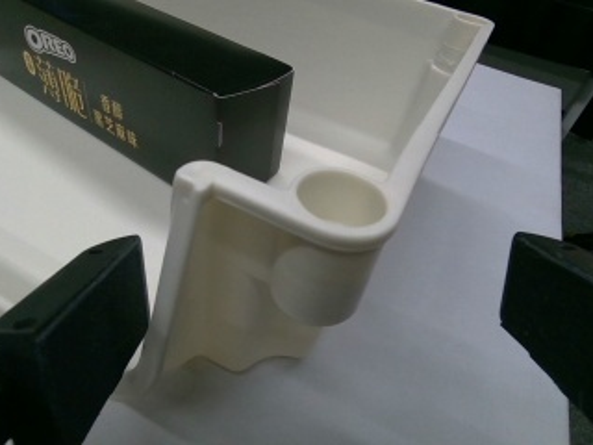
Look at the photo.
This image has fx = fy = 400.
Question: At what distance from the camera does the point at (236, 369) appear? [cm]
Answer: Close to 12.7 cm.

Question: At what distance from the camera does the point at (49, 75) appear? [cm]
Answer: Close to 20.2 cm.

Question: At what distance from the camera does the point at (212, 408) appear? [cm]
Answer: Close to 12.4 cm.

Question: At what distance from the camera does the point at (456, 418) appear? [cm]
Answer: Close to 13.5 cm.

